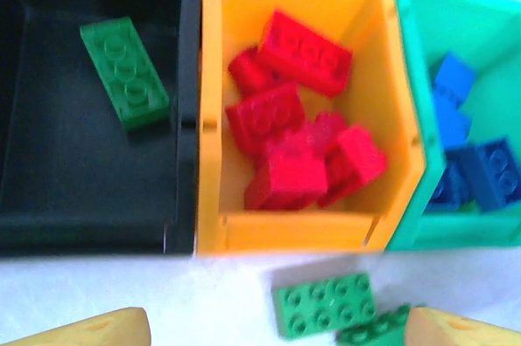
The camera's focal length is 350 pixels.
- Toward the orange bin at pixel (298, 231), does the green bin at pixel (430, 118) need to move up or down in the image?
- Down
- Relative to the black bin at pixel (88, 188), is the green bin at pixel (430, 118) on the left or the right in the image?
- Right
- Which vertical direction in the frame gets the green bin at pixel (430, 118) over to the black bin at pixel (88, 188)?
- Down
